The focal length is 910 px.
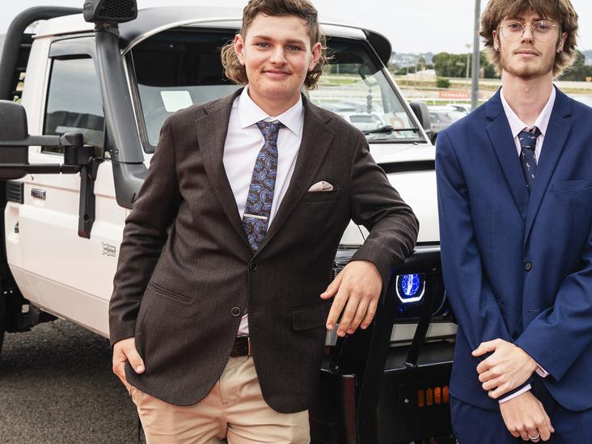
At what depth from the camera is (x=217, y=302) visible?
8.42ft

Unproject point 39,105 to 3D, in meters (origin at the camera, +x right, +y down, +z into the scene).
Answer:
(-1.37, -0.62, 4.82)

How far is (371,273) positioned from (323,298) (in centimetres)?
15

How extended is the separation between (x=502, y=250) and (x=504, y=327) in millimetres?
225

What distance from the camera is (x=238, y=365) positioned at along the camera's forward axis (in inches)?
103

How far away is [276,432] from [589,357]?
93 cm

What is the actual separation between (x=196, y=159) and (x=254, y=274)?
1.22 ft

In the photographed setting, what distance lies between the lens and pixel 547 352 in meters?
2.54

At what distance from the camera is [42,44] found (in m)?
4.89

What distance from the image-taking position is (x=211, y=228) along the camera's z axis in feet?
8.48

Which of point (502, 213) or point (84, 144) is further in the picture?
point (84, 144)

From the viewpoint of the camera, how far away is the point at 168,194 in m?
2.68

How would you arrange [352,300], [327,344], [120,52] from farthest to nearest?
1. [120,52]
2. [327,344]
3. [352,300]

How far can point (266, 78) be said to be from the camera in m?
2.58

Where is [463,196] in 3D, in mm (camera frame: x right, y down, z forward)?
(501, -75, 2728)

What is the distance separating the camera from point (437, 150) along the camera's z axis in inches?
110

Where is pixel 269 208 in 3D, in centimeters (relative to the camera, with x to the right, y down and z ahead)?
(-8, -4, 260)

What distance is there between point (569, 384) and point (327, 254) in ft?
2.58

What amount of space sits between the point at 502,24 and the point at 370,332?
3.35 feet

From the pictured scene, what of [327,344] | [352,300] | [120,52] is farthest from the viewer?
[120,52]

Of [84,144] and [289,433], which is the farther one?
[84,144]

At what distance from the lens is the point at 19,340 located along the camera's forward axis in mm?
7020
